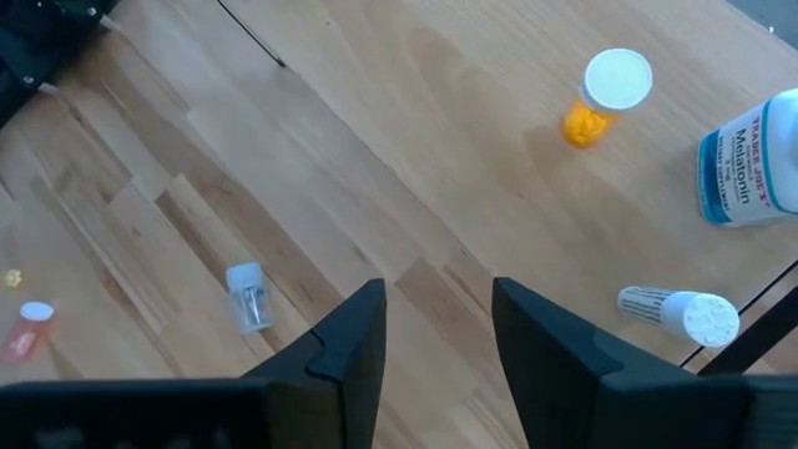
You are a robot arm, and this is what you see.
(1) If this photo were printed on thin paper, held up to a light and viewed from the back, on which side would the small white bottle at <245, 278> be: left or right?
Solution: right
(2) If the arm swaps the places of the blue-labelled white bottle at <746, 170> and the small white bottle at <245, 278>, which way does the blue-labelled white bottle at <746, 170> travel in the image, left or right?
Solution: left
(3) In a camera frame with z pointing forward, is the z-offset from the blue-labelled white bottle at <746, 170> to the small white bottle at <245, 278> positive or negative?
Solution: positive
